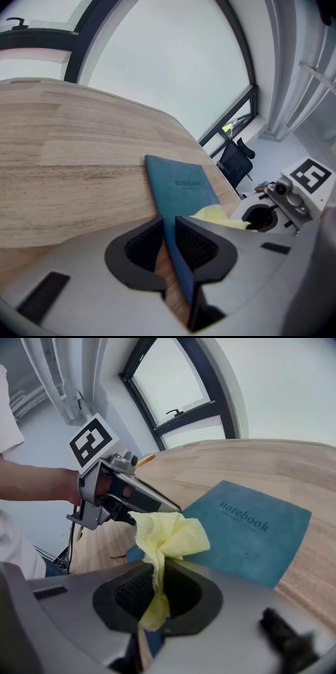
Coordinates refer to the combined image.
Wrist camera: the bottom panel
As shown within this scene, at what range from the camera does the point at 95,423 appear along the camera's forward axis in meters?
0.095

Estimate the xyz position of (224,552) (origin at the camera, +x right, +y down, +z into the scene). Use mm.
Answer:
(60, 48, 99)

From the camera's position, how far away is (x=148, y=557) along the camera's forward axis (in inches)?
3.60

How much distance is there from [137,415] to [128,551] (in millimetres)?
1451

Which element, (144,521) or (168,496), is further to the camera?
(168,496)

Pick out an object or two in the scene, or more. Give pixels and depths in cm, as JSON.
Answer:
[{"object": "notebook", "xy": [250, 531], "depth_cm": 9.8}]

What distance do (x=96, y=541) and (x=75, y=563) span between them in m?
0.095

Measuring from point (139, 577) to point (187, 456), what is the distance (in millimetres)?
435

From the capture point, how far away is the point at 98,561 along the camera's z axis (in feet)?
0.568

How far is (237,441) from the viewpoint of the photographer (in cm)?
32.3

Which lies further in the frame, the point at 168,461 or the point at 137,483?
the point at 168,461

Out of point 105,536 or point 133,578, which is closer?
point 133,578

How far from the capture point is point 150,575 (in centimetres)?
8.2

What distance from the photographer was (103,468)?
0.112 meters

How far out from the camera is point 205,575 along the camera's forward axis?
0.216ft

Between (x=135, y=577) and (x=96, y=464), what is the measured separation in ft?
0.394

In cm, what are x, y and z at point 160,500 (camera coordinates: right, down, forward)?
(-1.0, -0.8, 13.4)

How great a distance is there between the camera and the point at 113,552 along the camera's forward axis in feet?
0.583
